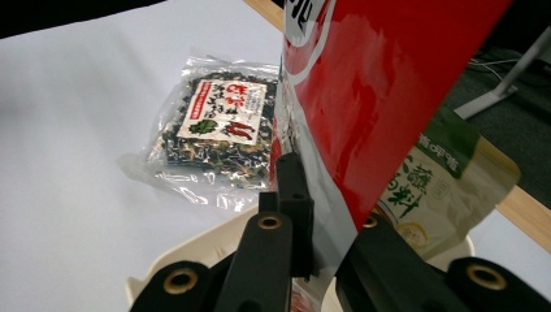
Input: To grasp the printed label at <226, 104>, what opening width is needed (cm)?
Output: Roughly 9.8 cm
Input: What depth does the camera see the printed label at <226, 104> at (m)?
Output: Roughly 0.390 m
